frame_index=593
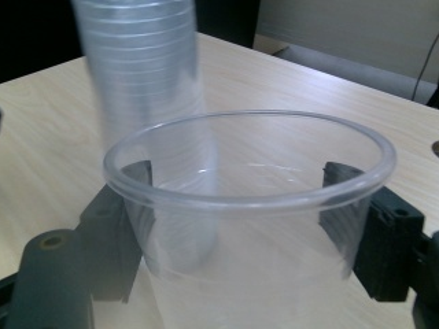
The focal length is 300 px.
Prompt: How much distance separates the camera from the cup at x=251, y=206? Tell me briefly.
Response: It's about 5.8 centimetres away.

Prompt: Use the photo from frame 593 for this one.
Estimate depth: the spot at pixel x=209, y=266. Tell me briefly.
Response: The depth is 6.5 centimetres.

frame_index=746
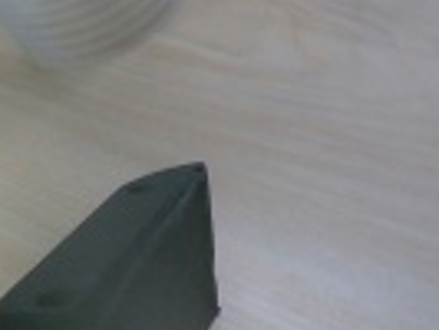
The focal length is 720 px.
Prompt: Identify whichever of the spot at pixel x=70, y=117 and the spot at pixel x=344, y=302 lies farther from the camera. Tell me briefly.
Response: Farther: the spot at pixel x=70, y=117

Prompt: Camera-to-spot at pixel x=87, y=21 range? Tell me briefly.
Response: Roughly 26.8 centimetres.

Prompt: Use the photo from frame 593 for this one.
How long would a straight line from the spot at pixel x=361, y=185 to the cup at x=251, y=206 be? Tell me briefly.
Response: approx 2.6 centimetres

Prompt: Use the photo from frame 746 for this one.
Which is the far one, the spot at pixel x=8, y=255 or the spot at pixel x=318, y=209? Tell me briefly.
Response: It's the spot at pixel x=8, y=255.

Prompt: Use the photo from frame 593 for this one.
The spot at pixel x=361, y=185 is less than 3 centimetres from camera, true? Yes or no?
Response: no

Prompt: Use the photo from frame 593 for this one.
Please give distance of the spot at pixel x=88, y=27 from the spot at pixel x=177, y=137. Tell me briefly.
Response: It's about 5.8 centimetres.

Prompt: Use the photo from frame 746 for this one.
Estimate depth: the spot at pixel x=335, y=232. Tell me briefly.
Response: Depth: 19.1 centimetres.

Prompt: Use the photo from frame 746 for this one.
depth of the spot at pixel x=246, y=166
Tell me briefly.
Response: 21.9 centimetres, roughly.

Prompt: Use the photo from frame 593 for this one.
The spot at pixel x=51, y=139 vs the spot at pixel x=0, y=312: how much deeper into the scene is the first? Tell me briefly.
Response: The gap is 28.3 centimetres.

